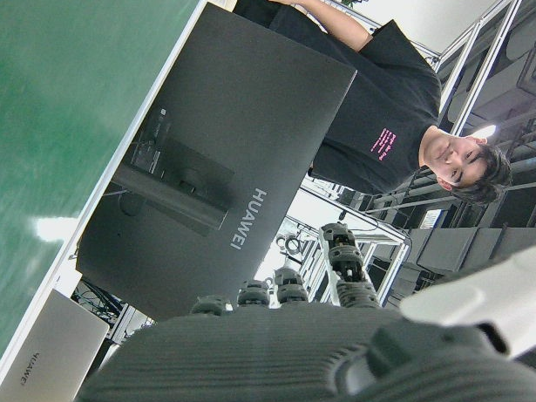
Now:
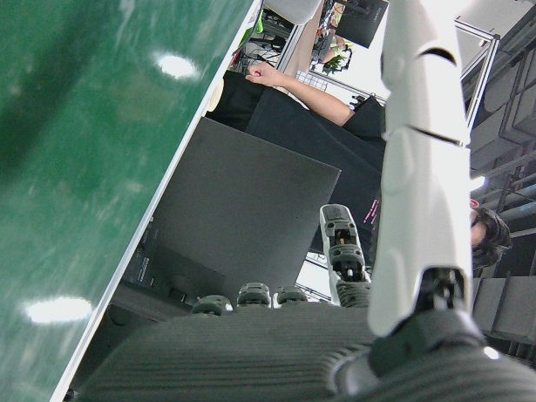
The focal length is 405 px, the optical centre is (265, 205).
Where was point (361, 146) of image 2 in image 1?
[375, 72]
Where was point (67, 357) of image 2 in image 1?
[93, 175]
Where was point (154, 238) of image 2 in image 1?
[166, 131]
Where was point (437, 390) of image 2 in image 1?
on the gripper
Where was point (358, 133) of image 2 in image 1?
[374, 60]
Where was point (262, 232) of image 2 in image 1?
[272, 129]
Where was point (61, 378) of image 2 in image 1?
[87, 196]
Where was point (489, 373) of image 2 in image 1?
on the gripper
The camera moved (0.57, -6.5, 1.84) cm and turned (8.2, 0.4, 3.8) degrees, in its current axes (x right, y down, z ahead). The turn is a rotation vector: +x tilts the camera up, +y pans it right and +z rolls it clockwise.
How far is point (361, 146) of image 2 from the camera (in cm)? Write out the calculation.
Same point in image 1: (375, 72)
Lens distortion: small
Without the rotation = (375, 72) rotated by (-8.2, -0.4, -3.8) degrees = (361, 127)
Shift in y = 127 - 146 = -19 px
Pixels from centre = 127 - 205 = -78 px
Depth = (focal length × move down - pixels from centre × move ahead) / shift = (405 × (-6.5) - (-78) × 1.84) / (-19) = (-2632.5 - (-143.52)) / (-19) = -2488.98 / (-19) = 131.0 cm
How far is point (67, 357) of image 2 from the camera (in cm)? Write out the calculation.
Same point in image 1: (93, 175)
Lens distortion: small
Without the rotation = (93, 175) rotated by (-8.2, -0.4, -3.8) degrees = (90, 245)
Shift in y = 245 - 357 = -112 px
Pixels from centre = 245 - 205 = 40 px
Depth = (focal length × move down - pixels from centre × move ahead) / shift = (405 × (-6.5) - 40 × 1.84) / (-112) = (-2632.5 - 73.6) / (-112) = -2706.1 / (-112) = 24.2 cm
